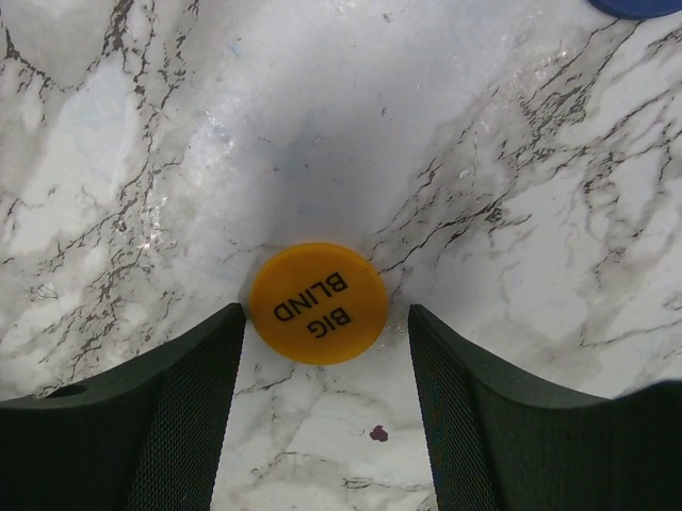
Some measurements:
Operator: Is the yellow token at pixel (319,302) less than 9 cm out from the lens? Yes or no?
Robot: no
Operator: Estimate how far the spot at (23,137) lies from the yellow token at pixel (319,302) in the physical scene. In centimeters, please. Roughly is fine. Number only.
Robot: 10
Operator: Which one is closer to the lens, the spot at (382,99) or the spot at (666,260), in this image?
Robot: spot at (382,99)
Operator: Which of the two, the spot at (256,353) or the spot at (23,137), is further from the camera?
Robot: spot at (256,353)
